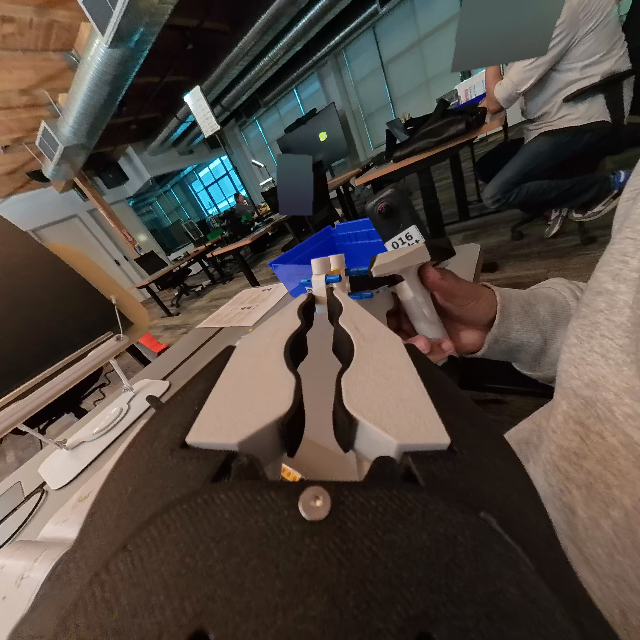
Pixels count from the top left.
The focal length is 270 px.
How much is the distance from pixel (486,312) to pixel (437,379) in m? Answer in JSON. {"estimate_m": 0.233}
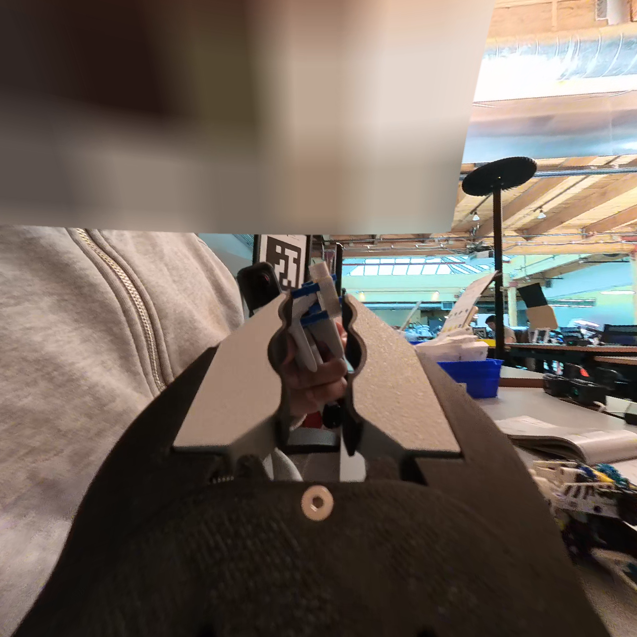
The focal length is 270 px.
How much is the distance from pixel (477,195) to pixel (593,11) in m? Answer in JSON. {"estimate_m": 1.781}
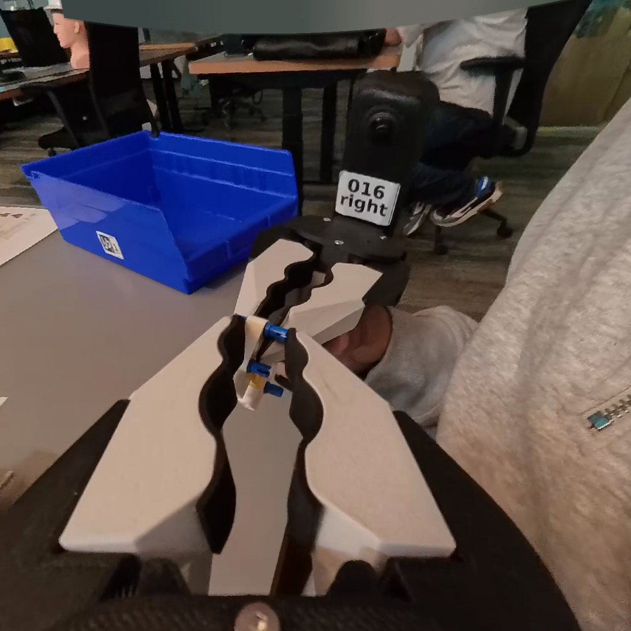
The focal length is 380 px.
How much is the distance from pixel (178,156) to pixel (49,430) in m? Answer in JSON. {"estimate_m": 0.474}
